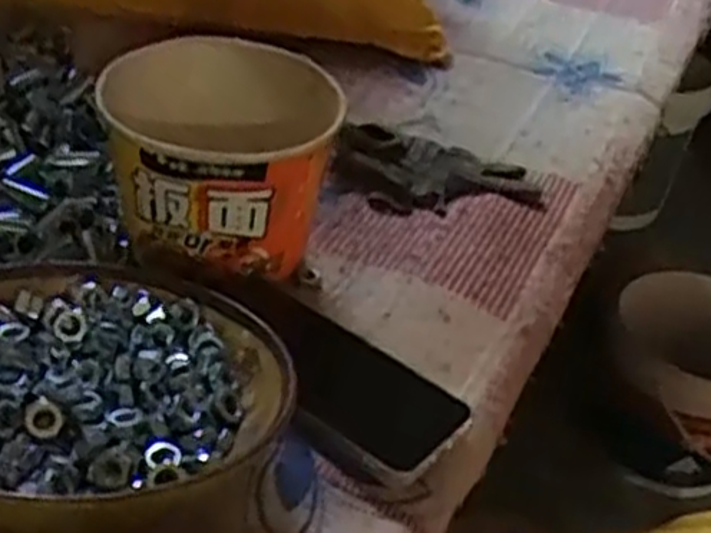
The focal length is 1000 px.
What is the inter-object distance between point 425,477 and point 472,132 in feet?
1.291

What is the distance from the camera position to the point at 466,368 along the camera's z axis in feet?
1.916

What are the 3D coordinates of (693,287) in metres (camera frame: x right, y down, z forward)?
(0.396, 0.024, 1.180)

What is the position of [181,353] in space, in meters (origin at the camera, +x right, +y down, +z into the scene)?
(-0.085, 0.042, 0.485)

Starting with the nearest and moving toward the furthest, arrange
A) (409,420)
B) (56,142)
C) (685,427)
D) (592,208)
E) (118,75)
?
(409,420) → (118,75) → (56,142) → (592,208) → (685,427)

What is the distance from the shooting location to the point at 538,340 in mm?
641

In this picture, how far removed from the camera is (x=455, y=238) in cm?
68.0

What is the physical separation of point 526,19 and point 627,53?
0.107 meters

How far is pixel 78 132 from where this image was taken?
2.289ft

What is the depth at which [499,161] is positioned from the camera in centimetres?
78.4

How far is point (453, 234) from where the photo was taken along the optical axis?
68.8 centimetres

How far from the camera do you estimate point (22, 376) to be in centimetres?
45.6

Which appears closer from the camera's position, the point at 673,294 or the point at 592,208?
the point at 592,208

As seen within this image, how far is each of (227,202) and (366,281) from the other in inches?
4.82

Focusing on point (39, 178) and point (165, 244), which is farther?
point (39, 178)

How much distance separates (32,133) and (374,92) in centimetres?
28.8

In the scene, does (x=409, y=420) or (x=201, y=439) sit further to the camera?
(x=409, y=420)

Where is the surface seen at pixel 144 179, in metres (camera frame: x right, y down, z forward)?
(-0.118, -0.049, 0.556)

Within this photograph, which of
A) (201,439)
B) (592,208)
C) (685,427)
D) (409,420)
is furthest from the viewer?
(685,427)

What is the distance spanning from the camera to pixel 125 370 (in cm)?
47.1

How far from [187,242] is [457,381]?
0.573 ft

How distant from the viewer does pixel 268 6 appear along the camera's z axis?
3.064 feet

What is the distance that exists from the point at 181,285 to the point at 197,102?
0.178 meters
